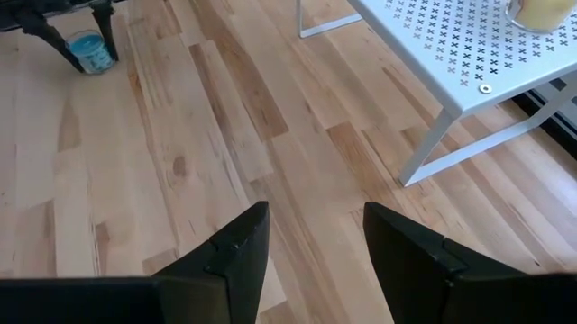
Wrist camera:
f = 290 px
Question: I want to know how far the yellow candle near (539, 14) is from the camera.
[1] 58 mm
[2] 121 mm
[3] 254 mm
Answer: [3] 254 mm

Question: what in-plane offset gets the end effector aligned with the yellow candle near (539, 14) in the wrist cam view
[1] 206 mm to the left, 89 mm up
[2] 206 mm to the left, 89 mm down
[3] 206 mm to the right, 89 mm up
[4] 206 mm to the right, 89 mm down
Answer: [3] 206 mm to the right, 89 mm up

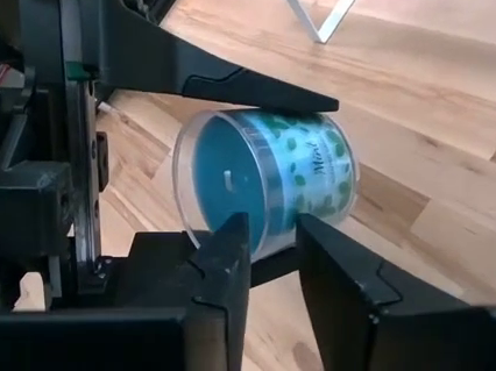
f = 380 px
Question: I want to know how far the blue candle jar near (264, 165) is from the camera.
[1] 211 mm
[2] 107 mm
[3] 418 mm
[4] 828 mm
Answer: [2] 107 mm

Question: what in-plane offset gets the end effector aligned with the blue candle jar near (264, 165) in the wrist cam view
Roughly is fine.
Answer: 4 mm to the left, 18 mm up

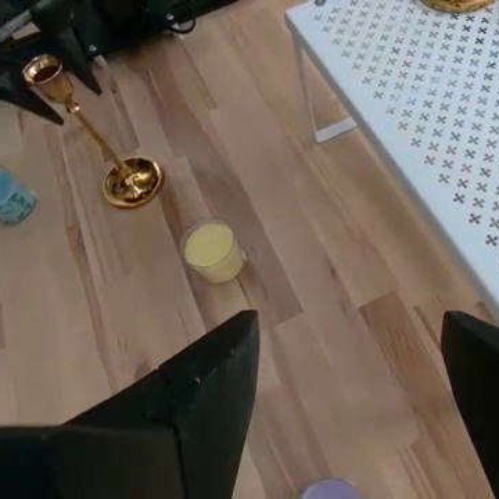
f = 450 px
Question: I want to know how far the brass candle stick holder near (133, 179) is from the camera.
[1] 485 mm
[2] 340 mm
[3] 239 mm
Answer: [1] 485 mm

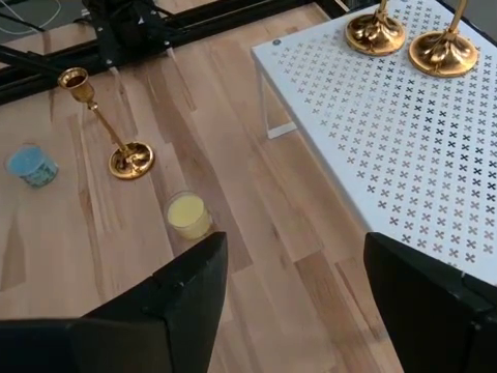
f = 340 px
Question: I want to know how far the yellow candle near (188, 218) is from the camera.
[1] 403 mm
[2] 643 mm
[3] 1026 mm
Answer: [1] 403 mm

